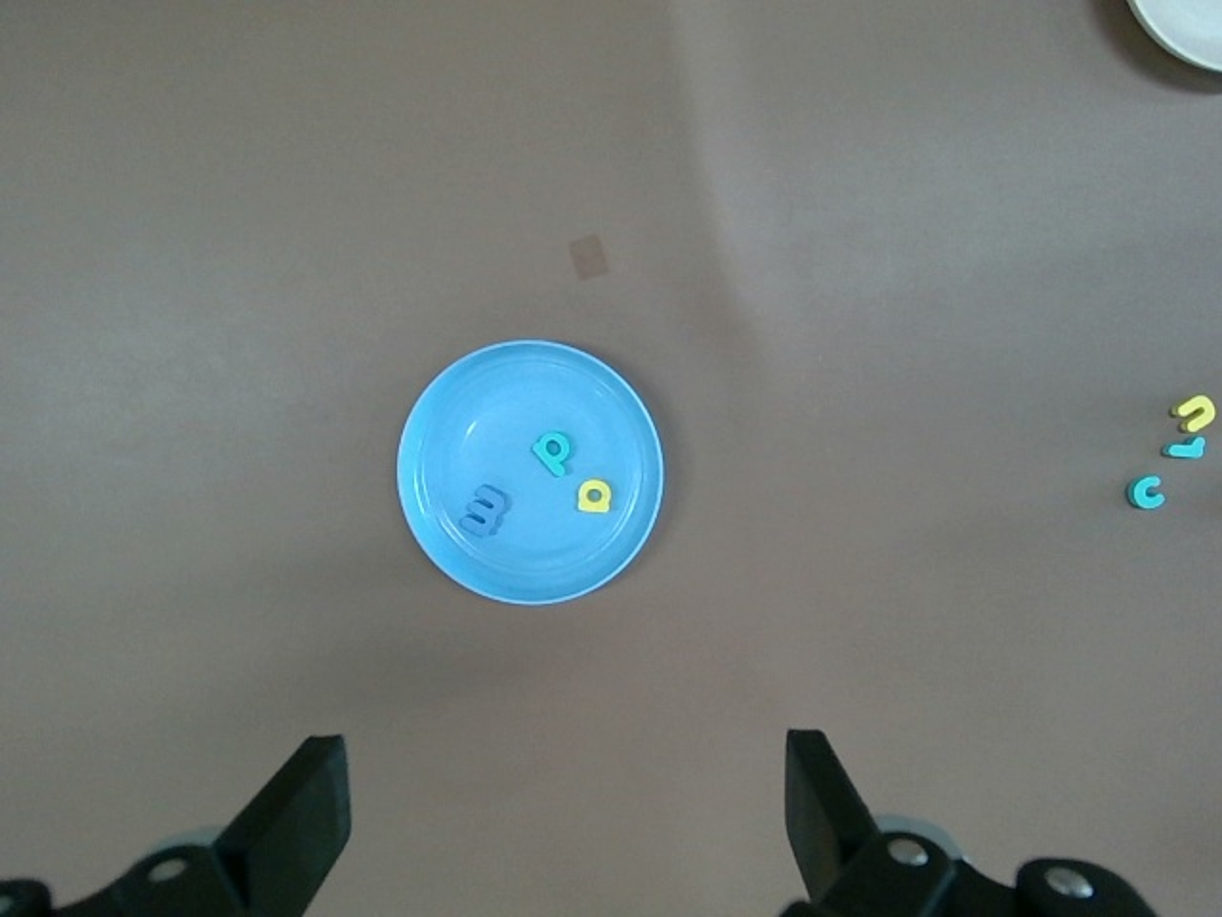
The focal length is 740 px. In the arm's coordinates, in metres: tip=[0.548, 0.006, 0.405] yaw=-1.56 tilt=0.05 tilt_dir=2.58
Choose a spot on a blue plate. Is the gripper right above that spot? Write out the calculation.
Blue plate: at (527, 449)
Where the gripper would land: (618, 478)
Gap right in the image ≈ -0.069 m
Gap up in the image ≈ 0.023 m
Image right, in the arm's axes = (cos(yaw), sin(yaw)) = (cos(-1.56), sin(-1.56)) = (0.011, -1.000)
Image up, in the arm's axes = (-sin(yaw), cos(yaw)) = (1.000, 0.011)
Move = gap right × image right + gap up × image up = -0.069 × (0.011, -1.000) + 0.023 × (1.000, 0.011) = (0.022, 0.069) m
Goal = tip + move = (0.548, 0.006) + (0.022, 0.069) = (0.570, 0.075) m
Length of the move = √(0.022² + 0.069²) = 0.072 m
Lined up (within 0.02 m)? 0.072 ≥ 0.02, so no
